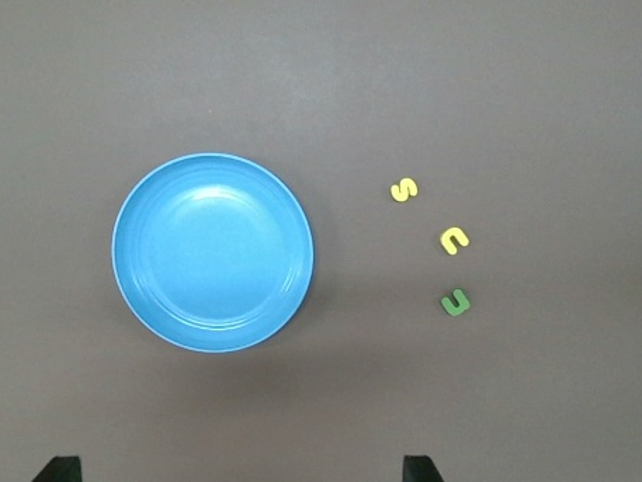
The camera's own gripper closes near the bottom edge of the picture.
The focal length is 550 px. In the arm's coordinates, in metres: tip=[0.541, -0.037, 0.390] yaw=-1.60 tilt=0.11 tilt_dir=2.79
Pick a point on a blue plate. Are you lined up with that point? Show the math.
Blue plate: pixel (212, 249)
Spot straight below the gripper: (281, 250)
Offset right in the picture: about -0.070 m
Offset up in the picture: about 0.002 m
Picture right, in the arm's axes = (cos(yaw), sin(yaw)) = (cos(-1.60), sin(-1.60)) = (-0.029, -1.000)
Picture up, in the arm's axes = (-sin(yaw), cos(yaw)) = (1.000, -0.029)
Move = offset right * picture right + offset up * picture up = -0.070 * (-0.029, -1.000) + 0.002 * (1.000, -0.029) = (0.004, 0.070) m
Goal = tip + move = (0.541, -0.037) + (0.004, 0.070) = (0.545, 0.033) m
Distance to move = sqrt(0.004^2 + 0.070^2) = 0.070 m
Lined up (within 0.02 m)? 0.070 >= 0.02, so no
